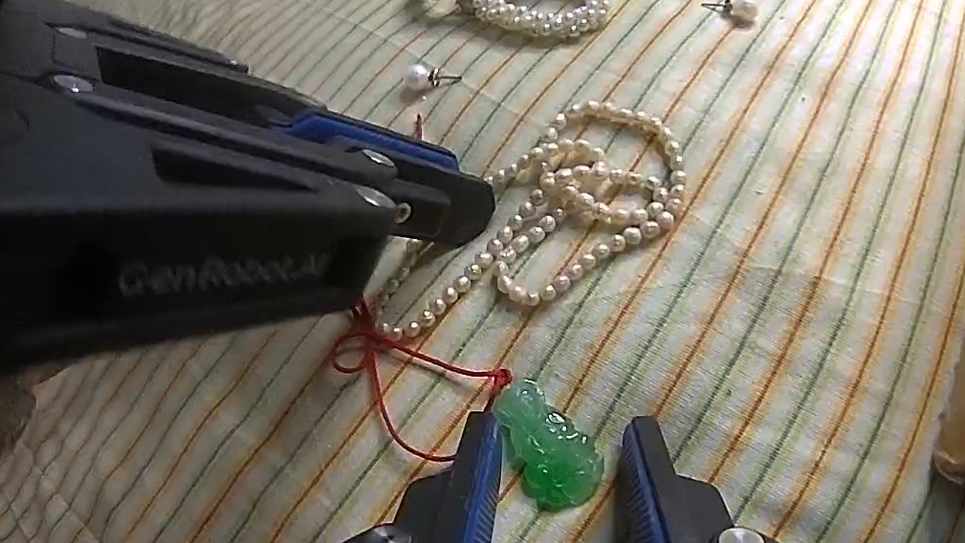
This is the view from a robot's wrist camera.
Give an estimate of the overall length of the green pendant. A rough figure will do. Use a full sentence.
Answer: The maximum extent of the green pendant is roughly 30 millimetres.
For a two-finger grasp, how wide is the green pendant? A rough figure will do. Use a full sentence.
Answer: The real width of the green pendant is roughly 16 millimetres.
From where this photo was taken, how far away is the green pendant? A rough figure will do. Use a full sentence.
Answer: The depth of the green pendant is 123 millimetres.
